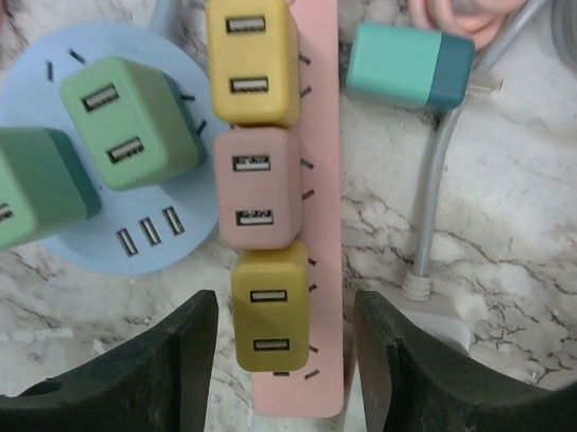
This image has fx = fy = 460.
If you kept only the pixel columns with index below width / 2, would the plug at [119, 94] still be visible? Yes.
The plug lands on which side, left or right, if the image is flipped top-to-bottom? Left.
